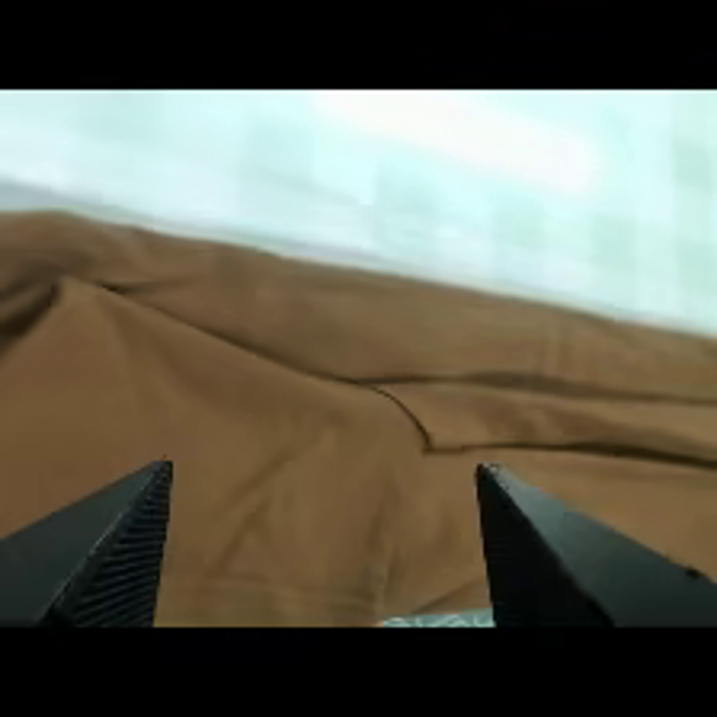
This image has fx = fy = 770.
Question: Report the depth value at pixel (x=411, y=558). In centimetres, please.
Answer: 37.5 centimetres

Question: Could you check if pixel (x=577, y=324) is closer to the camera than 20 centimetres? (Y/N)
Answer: N

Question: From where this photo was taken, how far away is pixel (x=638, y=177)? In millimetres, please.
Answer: 495 millimetres

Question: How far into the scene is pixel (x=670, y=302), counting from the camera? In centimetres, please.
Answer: 49.0 centimetres

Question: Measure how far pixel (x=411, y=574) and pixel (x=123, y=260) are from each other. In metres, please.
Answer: 0.200 metres

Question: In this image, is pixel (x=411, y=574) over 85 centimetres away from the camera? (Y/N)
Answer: N

